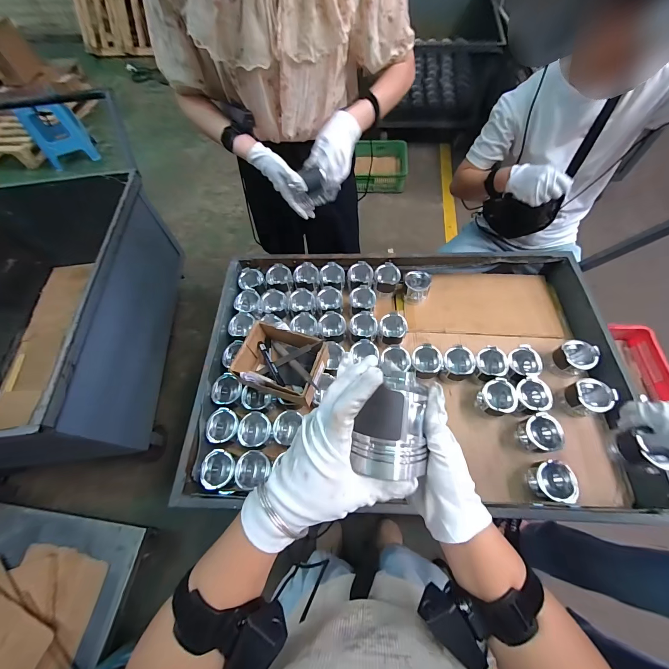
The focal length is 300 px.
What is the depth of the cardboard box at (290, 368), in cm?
77.5
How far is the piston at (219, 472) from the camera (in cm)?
73.2
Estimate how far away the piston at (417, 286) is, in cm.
99.5
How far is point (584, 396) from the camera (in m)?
0.752
